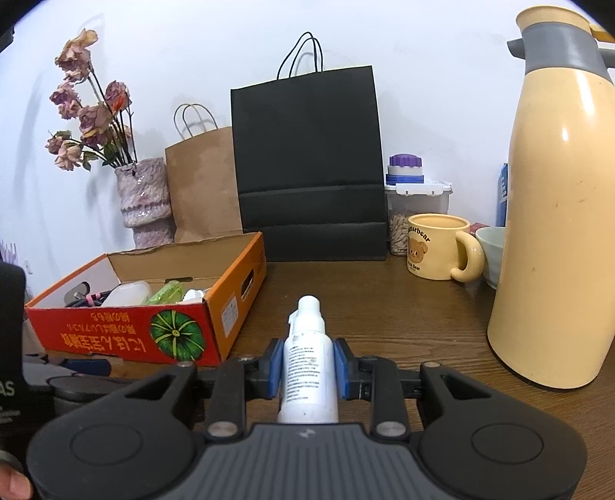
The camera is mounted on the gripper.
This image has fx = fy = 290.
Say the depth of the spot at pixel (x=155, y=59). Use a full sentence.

Along the camera's viewing axis, the spot at pixel (x=155, y=59) is 507 mm out.

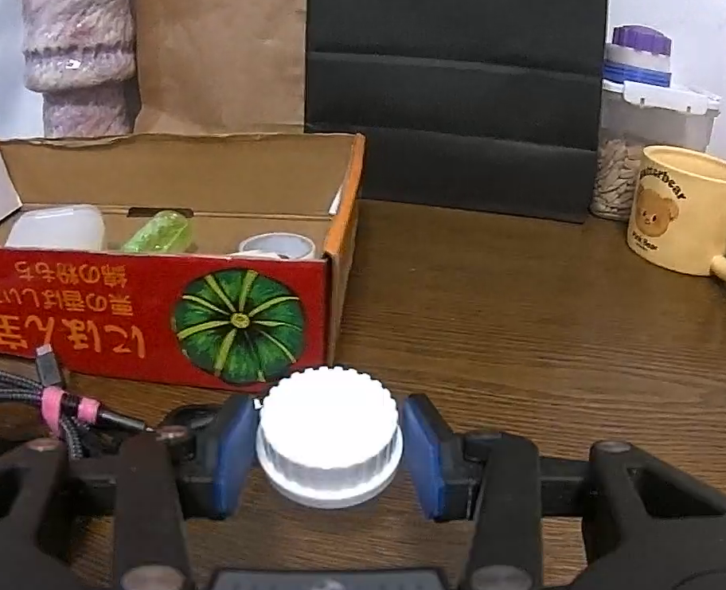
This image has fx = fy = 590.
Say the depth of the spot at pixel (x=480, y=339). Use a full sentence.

Along the camera's viewing axis, the spot at pixel (x=480, y=339) is 325 mm out.

